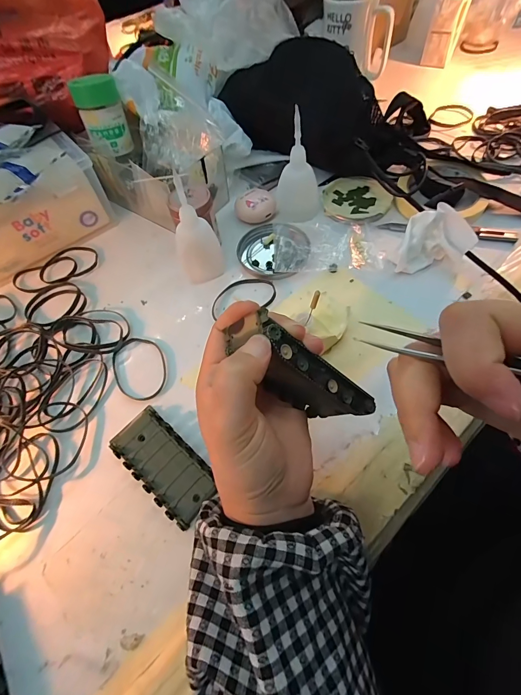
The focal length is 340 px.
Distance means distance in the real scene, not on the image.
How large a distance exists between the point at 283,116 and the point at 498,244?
0.290 meters

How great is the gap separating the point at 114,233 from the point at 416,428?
0.418 meters

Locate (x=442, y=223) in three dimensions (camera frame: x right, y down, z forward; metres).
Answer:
(0.177, -0.121, 0.327)

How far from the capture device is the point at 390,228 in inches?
14.95

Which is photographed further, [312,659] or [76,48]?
[76,48]

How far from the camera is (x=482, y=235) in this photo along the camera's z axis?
35.8 cm

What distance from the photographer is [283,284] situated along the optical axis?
350 mm

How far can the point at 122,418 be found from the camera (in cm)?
28.8

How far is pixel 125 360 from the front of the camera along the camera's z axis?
321mm

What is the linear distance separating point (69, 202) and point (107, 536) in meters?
0.345

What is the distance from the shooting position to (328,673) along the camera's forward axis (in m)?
0.157

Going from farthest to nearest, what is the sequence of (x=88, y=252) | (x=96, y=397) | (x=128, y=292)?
(x=88, y=252)
(x=128, y=292)
(x=96, y=397)

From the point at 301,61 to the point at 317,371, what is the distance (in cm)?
42.5

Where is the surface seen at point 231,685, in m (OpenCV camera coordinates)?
(-0.013, 0.153, 0.152)

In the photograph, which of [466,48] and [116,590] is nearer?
[116,590]

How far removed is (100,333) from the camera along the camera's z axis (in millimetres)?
341

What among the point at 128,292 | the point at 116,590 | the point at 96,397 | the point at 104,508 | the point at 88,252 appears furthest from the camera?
the point at 88,252

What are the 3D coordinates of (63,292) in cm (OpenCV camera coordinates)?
(-21.8, -6.1, 37.2)

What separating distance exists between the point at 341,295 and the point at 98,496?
27.3cm

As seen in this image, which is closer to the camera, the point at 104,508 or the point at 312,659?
the point at 312,659

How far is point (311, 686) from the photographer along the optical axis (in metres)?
0.149

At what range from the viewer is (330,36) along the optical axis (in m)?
0.485

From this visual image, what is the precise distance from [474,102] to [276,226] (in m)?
0.553
